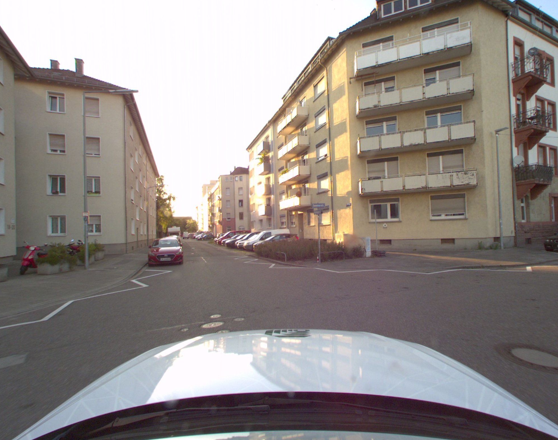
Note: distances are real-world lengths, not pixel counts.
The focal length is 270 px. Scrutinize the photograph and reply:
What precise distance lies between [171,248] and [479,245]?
59.8ft

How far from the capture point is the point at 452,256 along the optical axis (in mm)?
13395

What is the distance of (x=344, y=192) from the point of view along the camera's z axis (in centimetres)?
2068

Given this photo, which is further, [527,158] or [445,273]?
[527,158]

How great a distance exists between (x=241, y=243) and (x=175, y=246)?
36.0 feet

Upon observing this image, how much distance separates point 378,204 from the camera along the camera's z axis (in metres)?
22.6

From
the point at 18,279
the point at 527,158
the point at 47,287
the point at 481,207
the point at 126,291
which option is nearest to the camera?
the point at 126,291

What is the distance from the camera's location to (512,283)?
7.16 m

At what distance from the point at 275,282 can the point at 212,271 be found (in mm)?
3917

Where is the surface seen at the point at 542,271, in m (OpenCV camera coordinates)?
(8.54, 1.66, 8.70)

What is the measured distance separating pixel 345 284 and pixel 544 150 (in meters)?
23.1

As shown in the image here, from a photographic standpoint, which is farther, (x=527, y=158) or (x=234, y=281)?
(x=527, y=158)

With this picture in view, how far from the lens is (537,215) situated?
754 inches

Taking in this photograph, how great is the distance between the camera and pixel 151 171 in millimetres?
50082

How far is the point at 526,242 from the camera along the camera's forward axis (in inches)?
723

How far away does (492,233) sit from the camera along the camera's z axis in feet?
54.8

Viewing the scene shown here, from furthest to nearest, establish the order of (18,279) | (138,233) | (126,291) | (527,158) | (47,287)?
(138,233) → (527,158) → (18,279) → (47,287) → (126,291)

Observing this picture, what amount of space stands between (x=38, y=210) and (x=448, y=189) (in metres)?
29.0

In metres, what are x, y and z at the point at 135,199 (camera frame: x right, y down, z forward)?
(-15.00, -2.11, 28.90)

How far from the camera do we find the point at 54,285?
9166 millimetres

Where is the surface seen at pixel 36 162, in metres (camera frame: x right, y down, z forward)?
(-18.07, -4.18, 20.81)

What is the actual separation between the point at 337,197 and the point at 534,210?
13.6 metres
